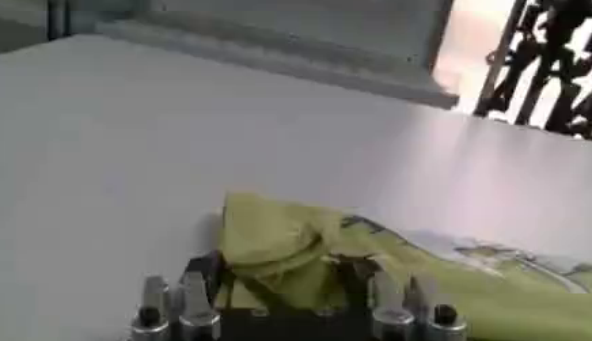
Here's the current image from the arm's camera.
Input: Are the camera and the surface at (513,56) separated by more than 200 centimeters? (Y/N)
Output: N.
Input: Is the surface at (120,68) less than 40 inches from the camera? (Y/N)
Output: Y.
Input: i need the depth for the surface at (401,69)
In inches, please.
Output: Around 50.5 inches.
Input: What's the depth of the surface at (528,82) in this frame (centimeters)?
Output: Around 130.6 centimeters.
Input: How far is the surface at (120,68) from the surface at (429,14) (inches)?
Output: Around 43.5 inches.
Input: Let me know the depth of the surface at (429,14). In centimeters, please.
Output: Around 137.3 centimeters.
